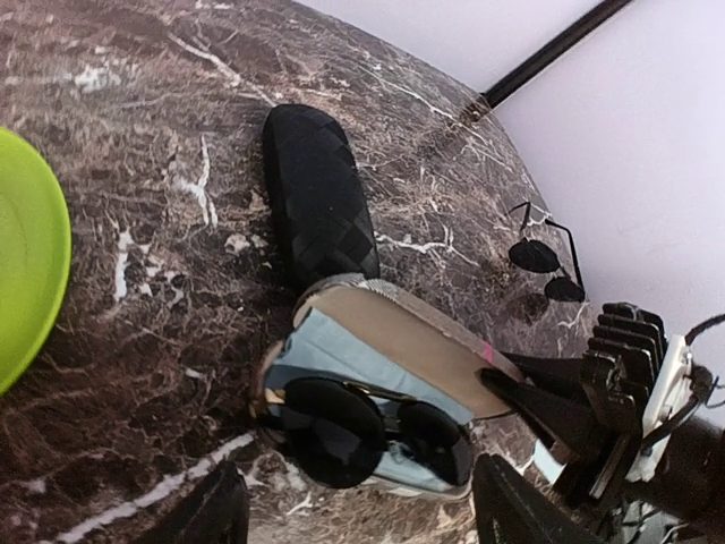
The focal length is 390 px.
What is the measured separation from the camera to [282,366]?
183mm

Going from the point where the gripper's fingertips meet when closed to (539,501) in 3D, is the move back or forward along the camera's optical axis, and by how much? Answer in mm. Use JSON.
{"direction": "back", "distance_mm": 28}

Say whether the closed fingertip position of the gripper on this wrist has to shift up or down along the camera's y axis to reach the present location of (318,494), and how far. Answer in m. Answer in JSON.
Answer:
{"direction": "down", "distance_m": 0.063}

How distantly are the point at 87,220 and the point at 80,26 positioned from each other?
7.21 inches

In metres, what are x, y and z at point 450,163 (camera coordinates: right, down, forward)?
(0.119, -0.134, 0.453)

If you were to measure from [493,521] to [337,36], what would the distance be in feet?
1.691

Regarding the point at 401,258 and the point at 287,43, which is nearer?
the point at 401,258

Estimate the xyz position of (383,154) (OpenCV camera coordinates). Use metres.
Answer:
(0.030, -0.116, 0.367)

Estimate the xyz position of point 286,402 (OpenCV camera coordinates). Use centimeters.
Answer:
(-3.1, 6.0, 17.2)

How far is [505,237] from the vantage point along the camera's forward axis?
0.462 m

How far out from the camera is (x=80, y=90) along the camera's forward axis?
0.192 metres

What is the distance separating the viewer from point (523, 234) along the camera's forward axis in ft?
1.665

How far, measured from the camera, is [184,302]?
7.36 inches

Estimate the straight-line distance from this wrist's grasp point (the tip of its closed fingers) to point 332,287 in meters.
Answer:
0.087

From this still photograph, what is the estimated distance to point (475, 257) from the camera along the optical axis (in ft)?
1.270

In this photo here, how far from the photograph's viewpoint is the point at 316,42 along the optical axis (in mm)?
396

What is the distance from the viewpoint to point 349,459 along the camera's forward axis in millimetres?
162

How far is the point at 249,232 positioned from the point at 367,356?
0.337 ft

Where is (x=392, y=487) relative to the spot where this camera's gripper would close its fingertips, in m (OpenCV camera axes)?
(0.019, 0.062, 0.096)

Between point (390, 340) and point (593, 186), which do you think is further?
point (593, 186)

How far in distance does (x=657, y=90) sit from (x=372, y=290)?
763mm

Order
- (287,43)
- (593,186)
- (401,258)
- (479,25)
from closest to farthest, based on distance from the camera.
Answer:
(401,258)
(287,43)
(479,25)
(593,186)

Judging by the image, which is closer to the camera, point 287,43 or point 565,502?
point 565,502

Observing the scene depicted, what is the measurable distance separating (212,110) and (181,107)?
0.024 m

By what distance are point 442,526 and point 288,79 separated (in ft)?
1.261

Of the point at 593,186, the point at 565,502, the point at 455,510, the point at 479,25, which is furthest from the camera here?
the point at 593,186

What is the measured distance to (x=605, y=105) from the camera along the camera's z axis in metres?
0.609
